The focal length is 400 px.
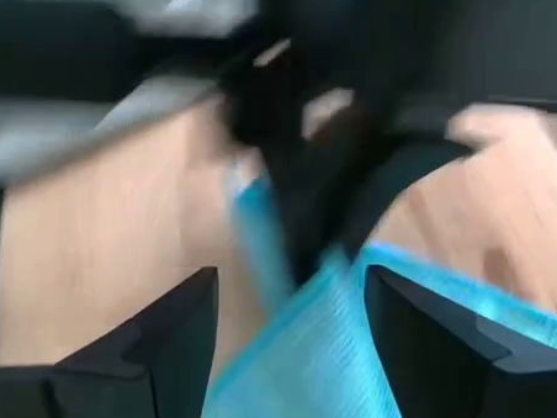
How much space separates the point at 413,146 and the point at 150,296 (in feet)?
0.44

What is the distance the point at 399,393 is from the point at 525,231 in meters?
0.17

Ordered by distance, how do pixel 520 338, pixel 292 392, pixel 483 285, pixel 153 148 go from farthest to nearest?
1. pixel 153 148
2. pixel 483 285
3. pixel 292 392
4. pixel 520 338

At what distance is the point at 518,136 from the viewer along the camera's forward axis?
0.800 ft

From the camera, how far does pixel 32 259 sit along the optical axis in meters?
0.19

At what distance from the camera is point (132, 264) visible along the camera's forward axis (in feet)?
0.64

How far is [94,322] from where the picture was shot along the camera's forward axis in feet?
0.59

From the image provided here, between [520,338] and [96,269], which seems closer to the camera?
[520,338]

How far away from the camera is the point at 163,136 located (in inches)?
9.16

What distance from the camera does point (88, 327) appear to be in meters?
0.18

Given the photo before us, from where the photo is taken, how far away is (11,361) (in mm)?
172

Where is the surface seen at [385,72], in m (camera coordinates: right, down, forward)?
(0.023, -0.030, 0.090)

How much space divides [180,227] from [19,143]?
0.10 m

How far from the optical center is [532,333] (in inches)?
7.48

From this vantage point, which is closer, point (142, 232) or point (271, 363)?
point (271, 363)

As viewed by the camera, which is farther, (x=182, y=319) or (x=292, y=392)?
(x=292, y=392)

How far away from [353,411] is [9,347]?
6.19 inches

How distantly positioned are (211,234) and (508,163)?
0.567 ft

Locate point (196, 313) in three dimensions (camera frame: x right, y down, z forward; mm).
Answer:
(-16, 21, 77)

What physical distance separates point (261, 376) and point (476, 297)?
0.359ft

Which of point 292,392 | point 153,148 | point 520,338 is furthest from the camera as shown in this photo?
point 153,148

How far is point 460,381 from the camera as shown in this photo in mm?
66

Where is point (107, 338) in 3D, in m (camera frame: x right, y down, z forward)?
(-0.028, 0.021, 0.064)
